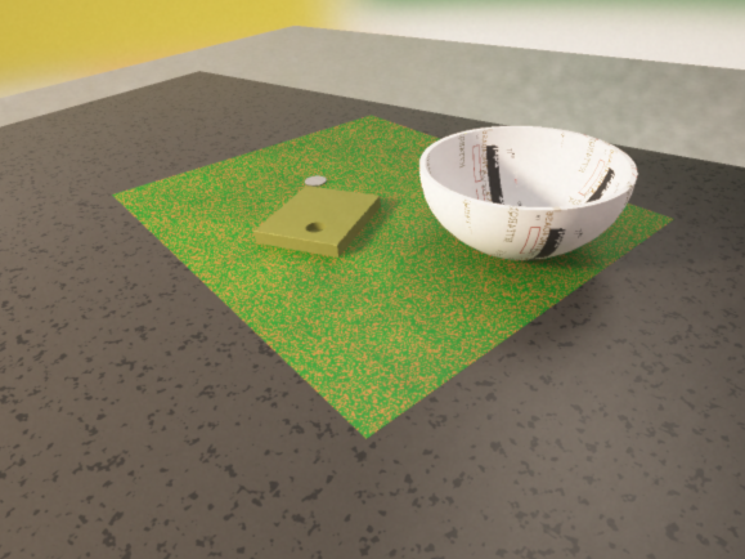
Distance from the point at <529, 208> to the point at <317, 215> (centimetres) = 19.8 cm
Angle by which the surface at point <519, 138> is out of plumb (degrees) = 6 degrees
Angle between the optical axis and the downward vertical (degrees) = 55 degrees
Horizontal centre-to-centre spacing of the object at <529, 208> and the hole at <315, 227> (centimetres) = 16.7 cm
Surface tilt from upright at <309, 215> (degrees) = 90 degrees
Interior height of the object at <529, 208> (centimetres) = 6.3 cm
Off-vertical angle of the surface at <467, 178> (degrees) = 35 degrees
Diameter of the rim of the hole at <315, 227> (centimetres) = 1.7 cm
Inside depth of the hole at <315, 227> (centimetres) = 0.7 cm
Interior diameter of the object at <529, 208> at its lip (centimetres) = 15.0 cm
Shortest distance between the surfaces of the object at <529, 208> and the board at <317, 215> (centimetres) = 6.4 cm
